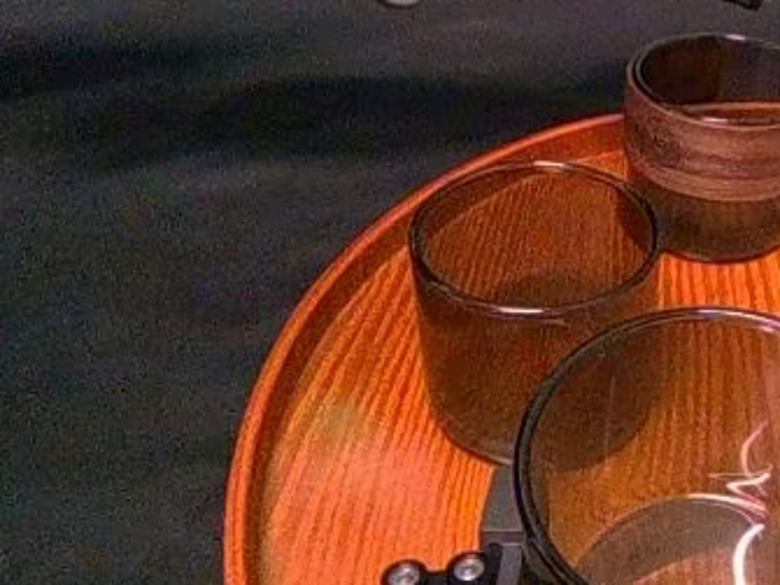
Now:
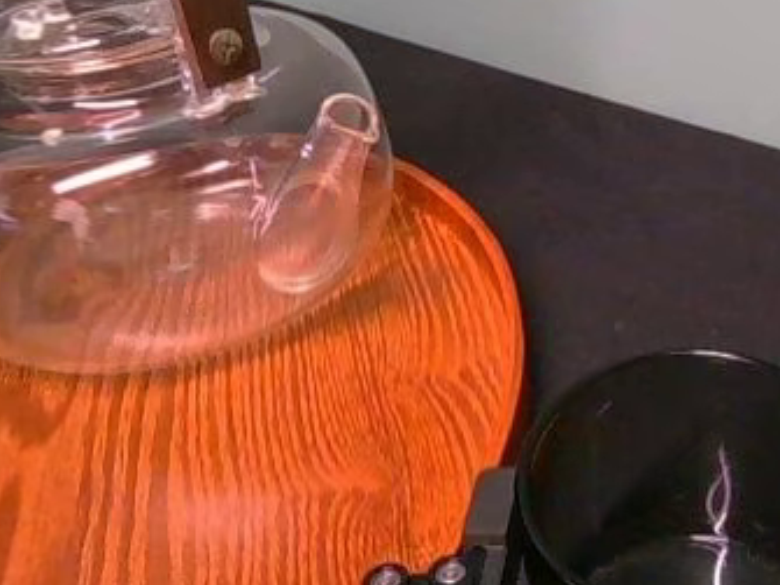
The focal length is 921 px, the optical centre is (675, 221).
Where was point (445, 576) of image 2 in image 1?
on the gripper
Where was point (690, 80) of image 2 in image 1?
out of view
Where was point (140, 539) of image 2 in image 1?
out of view
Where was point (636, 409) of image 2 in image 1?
out of view
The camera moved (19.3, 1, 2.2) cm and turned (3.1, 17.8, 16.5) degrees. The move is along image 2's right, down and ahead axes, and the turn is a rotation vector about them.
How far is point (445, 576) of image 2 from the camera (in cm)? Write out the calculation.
In image 1: it moves with the camera, so can't triangulate
Estimated depth ≈ 15.1 cm
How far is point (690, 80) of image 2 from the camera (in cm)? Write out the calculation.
In image 1: out of view, so can't triangulate
Estimated depth ≈ 42.2 cm
